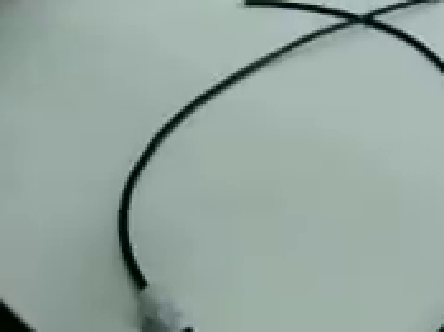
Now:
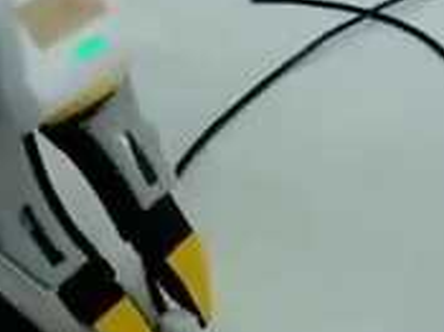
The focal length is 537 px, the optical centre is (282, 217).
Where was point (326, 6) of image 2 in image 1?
[319, 11]
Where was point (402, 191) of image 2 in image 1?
[390, 197]
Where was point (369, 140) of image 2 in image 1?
[359, 145]
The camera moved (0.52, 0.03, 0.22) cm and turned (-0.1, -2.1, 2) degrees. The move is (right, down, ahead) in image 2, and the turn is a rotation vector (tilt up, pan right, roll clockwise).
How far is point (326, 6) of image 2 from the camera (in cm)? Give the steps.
In image 1: (319, 11)
Lens distortion: too large to triangulate
Depth ≈ 49.2 cm
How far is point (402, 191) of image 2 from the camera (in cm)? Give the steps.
In image 1: (390, 197)
Lens distortion: small
Without the rotation = (390, 197) rotated by (0.1, 2.1, -2) degrees = (410, 192)
Disparity in x = 410 − 402 = 8 px, too small to triangulate
Depth ≈ 32.0 cm
